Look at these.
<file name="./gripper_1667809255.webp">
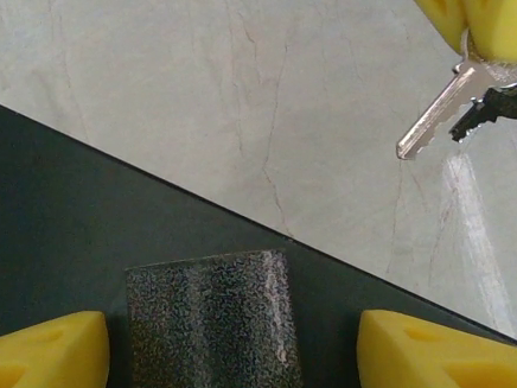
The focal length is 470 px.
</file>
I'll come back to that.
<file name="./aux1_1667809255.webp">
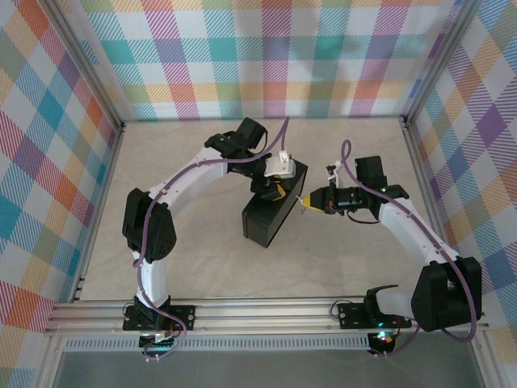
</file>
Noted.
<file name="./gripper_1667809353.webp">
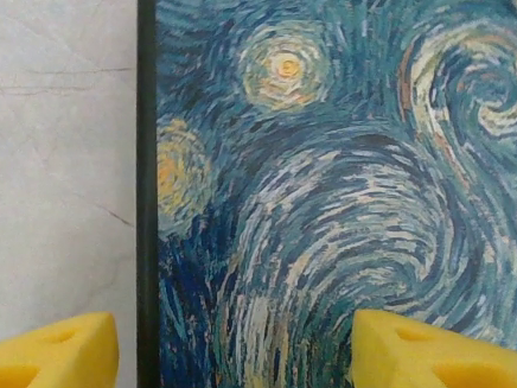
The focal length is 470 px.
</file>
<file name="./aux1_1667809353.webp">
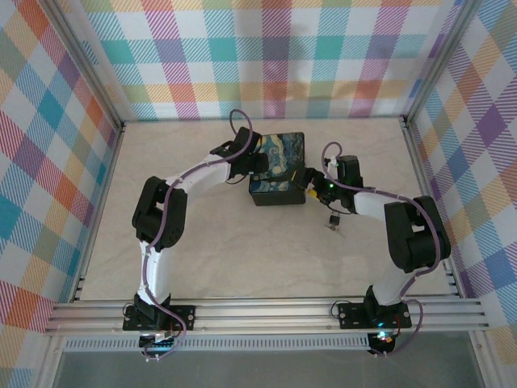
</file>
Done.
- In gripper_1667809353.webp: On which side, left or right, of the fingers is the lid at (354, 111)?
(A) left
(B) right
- (B)
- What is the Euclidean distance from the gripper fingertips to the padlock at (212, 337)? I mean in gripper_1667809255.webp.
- 1.5 centimeters
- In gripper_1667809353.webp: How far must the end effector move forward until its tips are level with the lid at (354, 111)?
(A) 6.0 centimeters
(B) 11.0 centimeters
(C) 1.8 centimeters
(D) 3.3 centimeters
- (D)
